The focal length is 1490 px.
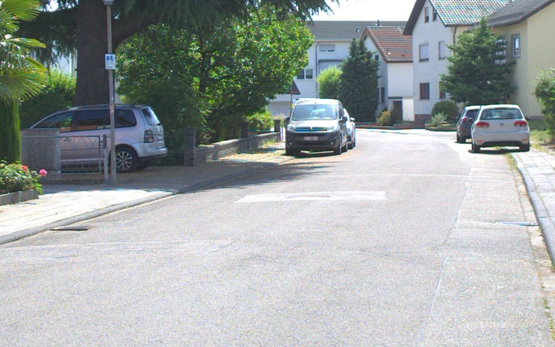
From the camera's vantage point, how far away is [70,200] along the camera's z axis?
24.7 m

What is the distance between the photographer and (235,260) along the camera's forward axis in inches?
570

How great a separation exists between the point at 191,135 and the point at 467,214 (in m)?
21.3

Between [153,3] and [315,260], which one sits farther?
[153,3]

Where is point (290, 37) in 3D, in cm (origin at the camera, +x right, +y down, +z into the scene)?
(45, -460, 5033)

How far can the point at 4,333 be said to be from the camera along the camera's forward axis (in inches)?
399

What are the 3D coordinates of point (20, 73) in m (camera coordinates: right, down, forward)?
(-4.04, -1.56, 23.24)

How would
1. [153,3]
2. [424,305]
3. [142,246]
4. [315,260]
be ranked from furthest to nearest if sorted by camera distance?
[153,3], [142,246], [315,260], [424,305]

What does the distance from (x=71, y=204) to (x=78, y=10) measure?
61.8ft

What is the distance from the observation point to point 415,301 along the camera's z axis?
1176cm

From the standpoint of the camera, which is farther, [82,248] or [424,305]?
[82,248]

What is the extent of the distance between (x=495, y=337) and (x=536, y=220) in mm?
10675

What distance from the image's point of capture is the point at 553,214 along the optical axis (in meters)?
20.5

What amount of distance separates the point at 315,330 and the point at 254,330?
1.36 ft

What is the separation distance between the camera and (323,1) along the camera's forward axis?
3587 centimetres

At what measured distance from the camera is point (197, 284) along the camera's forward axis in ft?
41.5

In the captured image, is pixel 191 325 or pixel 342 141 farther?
pixel 342 141

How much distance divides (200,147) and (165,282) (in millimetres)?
25678

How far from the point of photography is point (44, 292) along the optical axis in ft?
41.2

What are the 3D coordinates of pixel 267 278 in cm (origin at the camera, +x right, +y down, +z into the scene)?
(-9, 93, 1319)

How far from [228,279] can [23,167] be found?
480 inches

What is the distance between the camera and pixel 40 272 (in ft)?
46.7

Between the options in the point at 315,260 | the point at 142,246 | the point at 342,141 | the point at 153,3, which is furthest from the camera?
the point at 342,141
